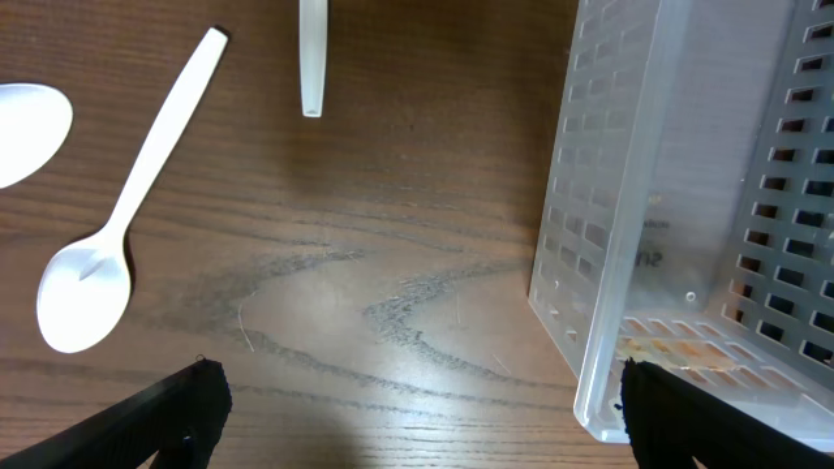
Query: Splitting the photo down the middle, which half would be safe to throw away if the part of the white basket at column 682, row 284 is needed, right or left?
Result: Left.
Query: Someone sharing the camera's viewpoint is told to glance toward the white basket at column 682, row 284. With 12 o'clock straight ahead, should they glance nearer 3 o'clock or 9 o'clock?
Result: 3 o'clock.
